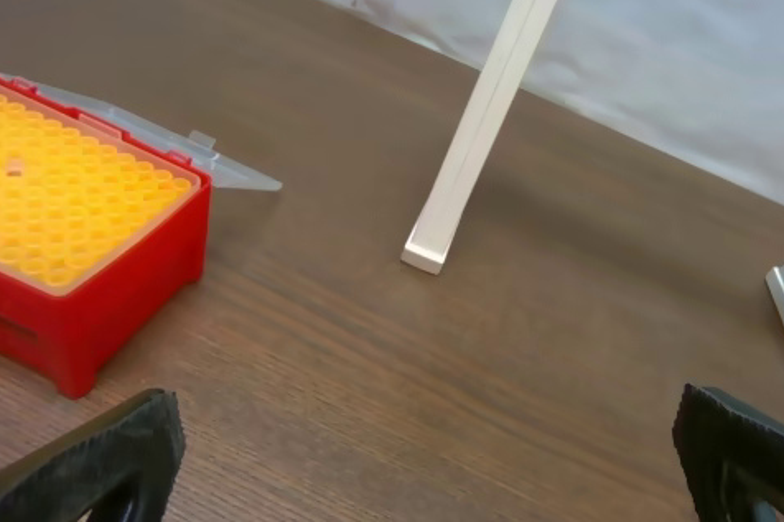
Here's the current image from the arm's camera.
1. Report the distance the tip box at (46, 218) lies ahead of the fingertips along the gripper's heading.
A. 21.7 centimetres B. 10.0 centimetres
B.
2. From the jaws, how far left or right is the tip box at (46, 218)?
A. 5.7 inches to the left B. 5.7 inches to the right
A.
